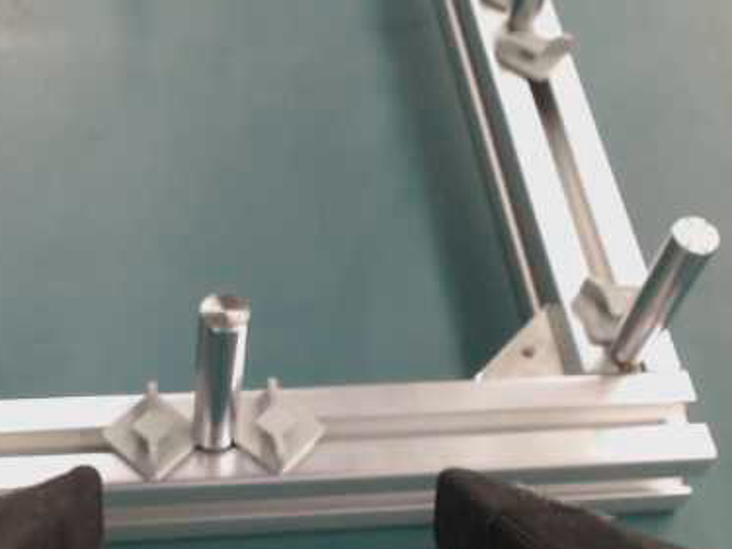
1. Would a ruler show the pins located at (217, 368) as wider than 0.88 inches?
nope
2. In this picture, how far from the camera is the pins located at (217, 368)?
roughly 11.8 inches
